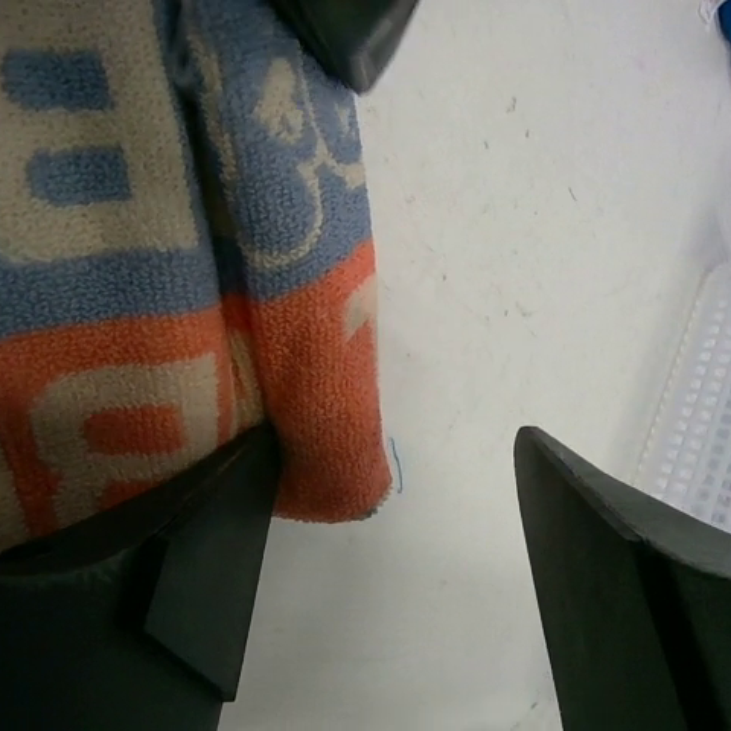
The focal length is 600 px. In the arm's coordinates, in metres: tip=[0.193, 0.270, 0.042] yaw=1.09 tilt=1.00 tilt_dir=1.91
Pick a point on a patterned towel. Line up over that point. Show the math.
Patterned towel: at (142, 252)
Where the gripper would land: (389, 443)
Error right in the picture ≈ -0.055 m
Error up in the picture ≈ 0.048 m
Picture right, in the arm's axes = (cos(yaw), sin(yaw)) = (cos(1.09), sin(1.09)) = (0.462, 0.887)
Picture up, in the arm's axes = (-sin(yaw), cos(yaw)) = (-0.887, 0.462)
Move = error right × picture right + error up × picture up = -0.055 × (0.462, 0.887) + 0.048 × (-0.887, 0.462) = (-0.068, -0.027) m
Goal = tip + move = (0.193, 0.270) + (-0.068, -0.027) = (0.125, 0.243) m
Distance to move = √((-0.068)² + (-0.027)²) = 0.073 m
Lined up before moving (within 0.02 m)? 0.073 ≥ 0.02, so no
